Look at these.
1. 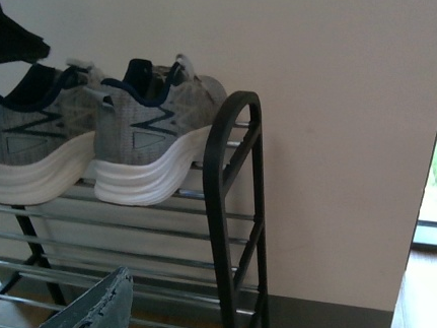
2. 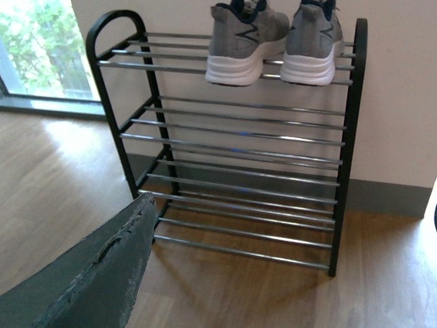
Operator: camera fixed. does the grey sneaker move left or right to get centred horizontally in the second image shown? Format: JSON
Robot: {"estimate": "left"}
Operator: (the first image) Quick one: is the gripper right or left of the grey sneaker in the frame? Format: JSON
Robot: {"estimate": "right"}
